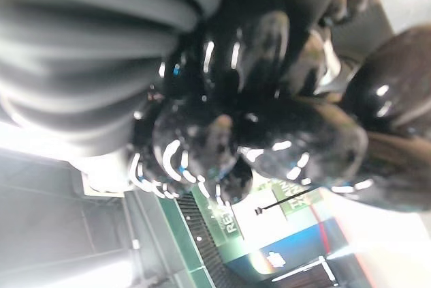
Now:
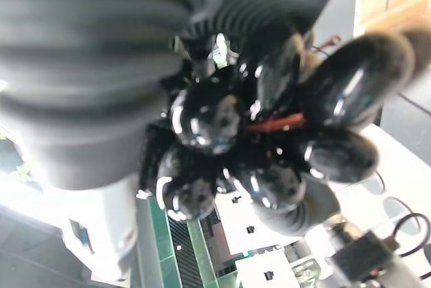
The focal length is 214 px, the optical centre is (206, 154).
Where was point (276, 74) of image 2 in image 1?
moved
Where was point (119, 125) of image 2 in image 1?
moved
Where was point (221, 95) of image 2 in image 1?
moved
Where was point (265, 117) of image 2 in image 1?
moved
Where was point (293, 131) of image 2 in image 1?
moved
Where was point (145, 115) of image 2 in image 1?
moved
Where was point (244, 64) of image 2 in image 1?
moved
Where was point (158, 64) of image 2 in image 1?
moved
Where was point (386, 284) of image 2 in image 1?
hidden
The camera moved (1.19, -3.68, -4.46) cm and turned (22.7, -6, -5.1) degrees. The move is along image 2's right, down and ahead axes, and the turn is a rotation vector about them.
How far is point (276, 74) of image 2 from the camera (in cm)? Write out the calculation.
In image 1: it moved, so can't triangulate
Depth by eye ≈ 7.6 cm
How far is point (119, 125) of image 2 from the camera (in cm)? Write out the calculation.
In image 1: it moved, so can't triangulate
Depth by eye ≈ 9.3 cm
